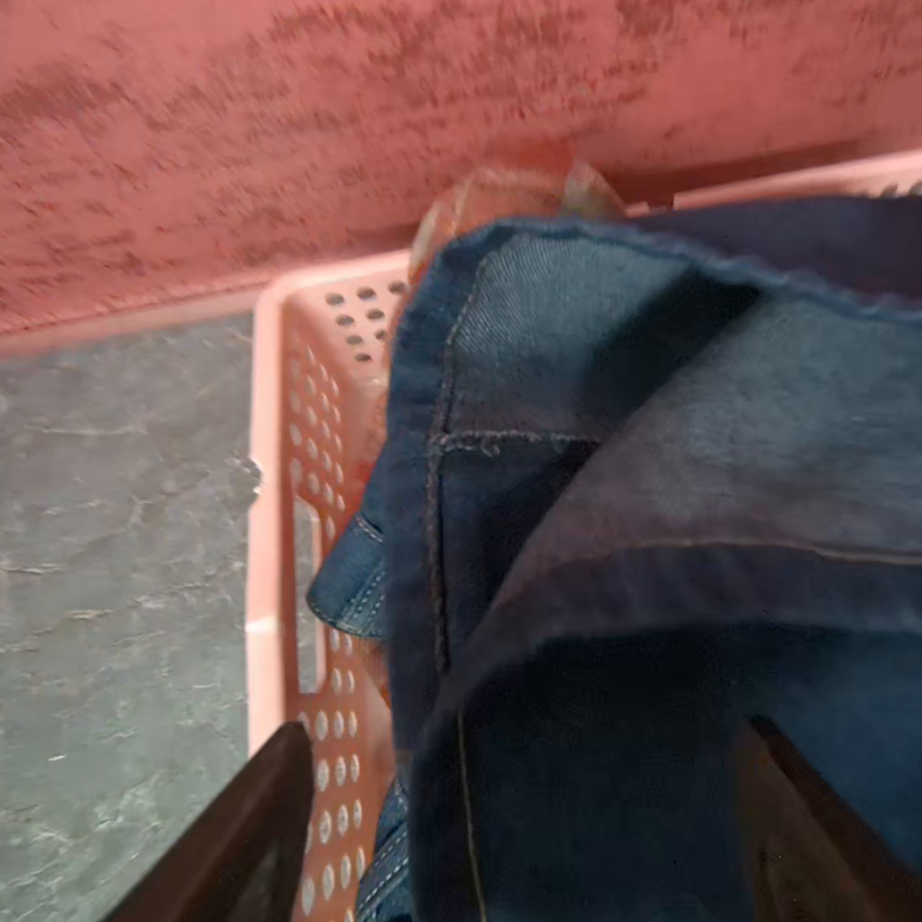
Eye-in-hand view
from the camera's view, the pink perforated basket at pixel <324, 310> is, relative to the denim at pixel <867, 470>, on the left.
toward the denim at pixel <867, 470>, the camera-relative depth direction for the pink perforated basket at pixel <324, 310>: closer
Considering only the image's vertical axis, the way the pink perforated basket at pixel <324, 310> lies from the denim at pixel <867, 470> is up.
